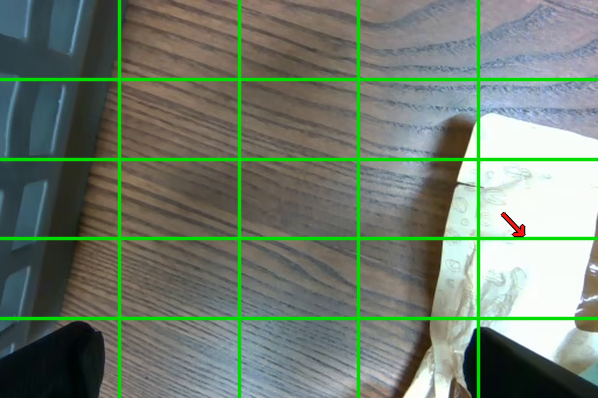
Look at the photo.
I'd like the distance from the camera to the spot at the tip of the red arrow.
Around 12.5 centimetres
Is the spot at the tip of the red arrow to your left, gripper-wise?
No
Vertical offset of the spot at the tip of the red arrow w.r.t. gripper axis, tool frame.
Up 1.0 centimetres
